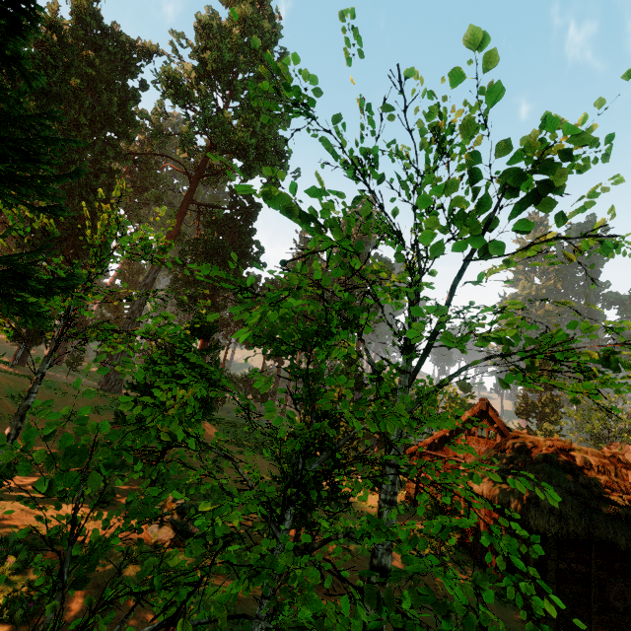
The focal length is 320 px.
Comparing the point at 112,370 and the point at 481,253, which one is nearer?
the point at 481,253

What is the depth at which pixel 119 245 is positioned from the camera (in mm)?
14000

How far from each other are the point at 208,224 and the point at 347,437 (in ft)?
137

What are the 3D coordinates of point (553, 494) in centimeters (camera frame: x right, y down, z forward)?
(225, 169, 299)

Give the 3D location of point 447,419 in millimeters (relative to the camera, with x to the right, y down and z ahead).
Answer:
(2754, 2176, 6602)

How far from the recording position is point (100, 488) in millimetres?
13969

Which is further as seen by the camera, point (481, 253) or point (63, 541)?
point (481, 253)

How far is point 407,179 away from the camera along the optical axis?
8.54 metres

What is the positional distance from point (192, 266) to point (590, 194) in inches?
327

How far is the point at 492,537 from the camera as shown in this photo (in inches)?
112

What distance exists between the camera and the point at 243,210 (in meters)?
38.1

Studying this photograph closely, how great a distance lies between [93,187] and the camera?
3316 centimetres

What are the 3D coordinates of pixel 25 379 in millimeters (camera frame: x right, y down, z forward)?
(-21297, 4664, 23141)

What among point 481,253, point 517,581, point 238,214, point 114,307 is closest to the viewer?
point 517,581

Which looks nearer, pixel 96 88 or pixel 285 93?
pixel 285 93

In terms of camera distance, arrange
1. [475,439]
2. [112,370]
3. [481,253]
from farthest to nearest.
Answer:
[112,370], [475,439], [481,253]

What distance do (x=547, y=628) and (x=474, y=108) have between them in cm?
671

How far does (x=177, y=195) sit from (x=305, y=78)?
79.5 metres

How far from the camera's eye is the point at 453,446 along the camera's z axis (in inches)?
221

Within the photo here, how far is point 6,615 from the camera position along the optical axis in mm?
6566

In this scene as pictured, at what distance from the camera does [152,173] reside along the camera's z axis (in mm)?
50438

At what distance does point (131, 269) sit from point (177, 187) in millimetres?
22903

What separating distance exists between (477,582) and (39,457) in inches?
156
